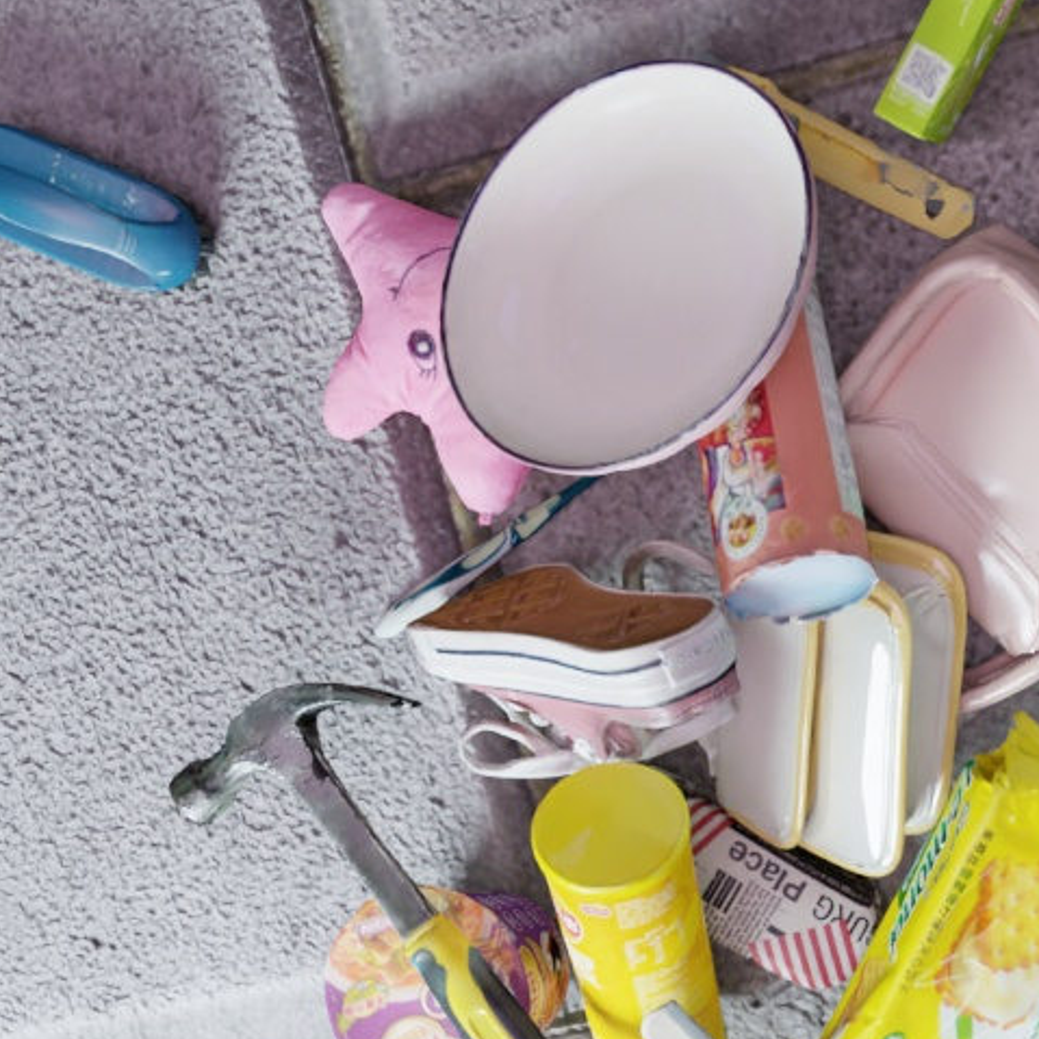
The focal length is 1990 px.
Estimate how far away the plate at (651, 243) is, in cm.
87.5
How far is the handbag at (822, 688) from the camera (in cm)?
96.9
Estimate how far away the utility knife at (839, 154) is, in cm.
94.7
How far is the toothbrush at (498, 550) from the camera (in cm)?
101.8
